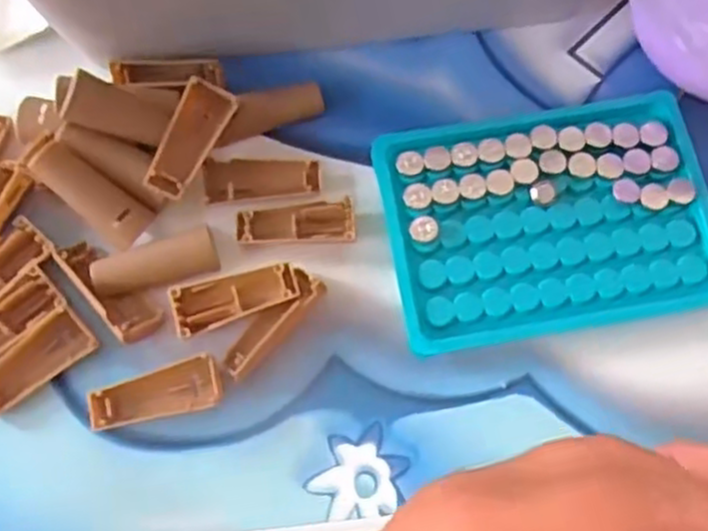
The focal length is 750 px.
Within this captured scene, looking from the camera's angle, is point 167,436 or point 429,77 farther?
point 429,77

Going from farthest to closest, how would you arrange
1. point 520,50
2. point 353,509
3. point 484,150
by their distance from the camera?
point 520,50, point 484,150, point 353,509

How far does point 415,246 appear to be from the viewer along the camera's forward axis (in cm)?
30.4

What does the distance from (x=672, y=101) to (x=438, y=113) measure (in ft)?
0.330

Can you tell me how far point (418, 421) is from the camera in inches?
11.54

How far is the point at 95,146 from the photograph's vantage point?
31.3 centimetres

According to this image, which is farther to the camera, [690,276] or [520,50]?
[520,50]

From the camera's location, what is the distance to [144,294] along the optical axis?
308 millimetres

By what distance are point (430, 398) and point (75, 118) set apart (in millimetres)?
183

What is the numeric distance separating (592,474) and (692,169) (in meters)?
0.178

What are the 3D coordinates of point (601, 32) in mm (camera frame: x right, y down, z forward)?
(114, -107, 342)

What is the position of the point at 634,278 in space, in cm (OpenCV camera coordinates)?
(11.3, 0.5, 30.0)

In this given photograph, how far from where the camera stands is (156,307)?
0.306 m

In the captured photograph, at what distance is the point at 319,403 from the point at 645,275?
141 millimetres

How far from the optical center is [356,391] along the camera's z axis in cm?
29.8

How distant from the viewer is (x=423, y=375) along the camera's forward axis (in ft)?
0.975

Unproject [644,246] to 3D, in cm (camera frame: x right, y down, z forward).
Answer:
(11.9, -0.8, 30.4)

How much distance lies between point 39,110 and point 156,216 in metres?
0.067

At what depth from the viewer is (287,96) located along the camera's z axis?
32.7cm

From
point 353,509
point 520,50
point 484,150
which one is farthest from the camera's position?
point 520,50

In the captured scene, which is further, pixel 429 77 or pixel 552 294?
pixel 429 77

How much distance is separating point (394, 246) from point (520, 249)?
5.2 centimetres

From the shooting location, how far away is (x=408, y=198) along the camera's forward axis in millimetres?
307
